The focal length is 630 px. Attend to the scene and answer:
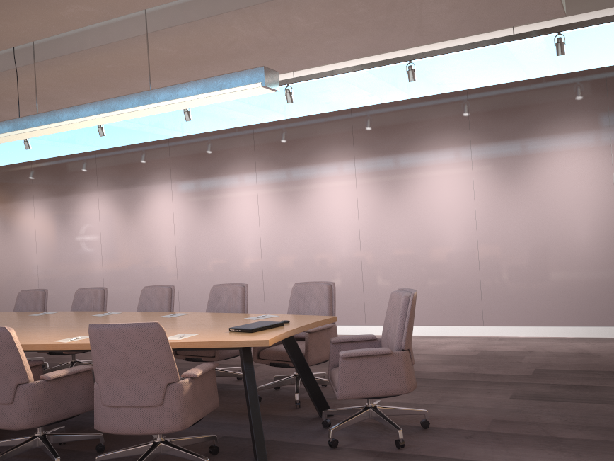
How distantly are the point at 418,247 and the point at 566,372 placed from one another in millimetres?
2820

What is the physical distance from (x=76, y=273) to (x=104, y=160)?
2017 millimetres

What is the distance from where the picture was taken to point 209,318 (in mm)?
5147

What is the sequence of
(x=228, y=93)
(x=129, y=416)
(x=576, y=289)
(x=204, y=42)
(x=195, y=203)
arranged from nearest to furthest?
(x=129, y=416), (x=228, y=93), (x=204, y=42), (x=576, y=289), (x=195, y=203)

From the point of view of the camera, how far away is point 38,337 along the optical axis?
469 centimetres

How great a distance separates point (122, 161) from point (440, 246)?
544 cm

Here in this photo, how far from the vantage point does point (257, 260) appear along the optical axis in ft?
30.0

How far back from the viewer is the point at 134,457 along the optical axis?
4113mm

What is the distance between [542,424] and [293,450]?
1.68m

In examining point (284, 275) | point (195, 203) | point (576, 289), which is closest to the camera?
point (576, 289)

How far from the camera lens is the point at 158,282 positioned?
10.00 metres

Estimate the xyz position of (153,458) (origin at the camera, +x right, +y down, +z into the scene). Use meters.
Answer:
(-0.90, 1.34, 3.71)

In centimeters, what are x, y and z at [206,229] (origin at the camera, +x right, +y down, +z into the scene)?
(-153, -1, 954)

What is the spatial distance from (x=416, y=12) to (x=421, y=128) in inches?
120

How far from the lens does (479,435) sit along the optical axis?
4.05m

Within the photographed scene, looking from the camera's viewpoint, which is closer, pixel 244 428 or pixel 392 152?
pixel 244 428

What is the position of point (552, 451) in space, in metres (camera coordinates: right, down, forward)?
(1.45, 1.30, 3.69)

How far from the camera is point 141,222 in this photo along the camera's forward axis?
10.1 m

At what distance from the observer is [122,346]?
3.50 meters

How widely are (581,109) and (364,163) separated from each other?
272 centimetres

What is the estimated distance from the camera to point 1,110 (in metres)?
7.47

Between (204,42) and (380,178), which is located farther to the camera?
(380,178)
